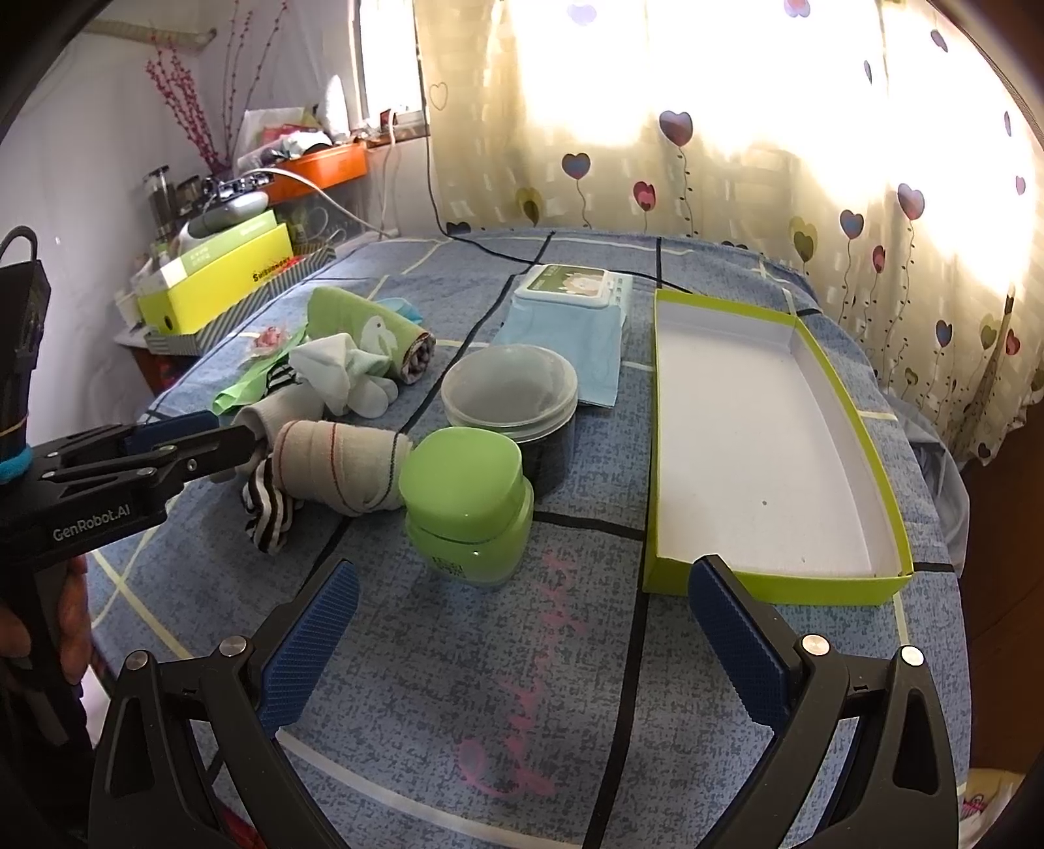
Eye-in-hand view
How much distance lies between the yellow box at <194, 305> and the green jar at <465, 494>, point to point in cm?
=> Approx. 58.5 cm.
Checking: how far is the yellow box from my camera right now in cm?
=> Approx. 42.3 cm.
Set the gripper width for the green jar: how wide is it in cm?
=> Approx. 5.7 cm.
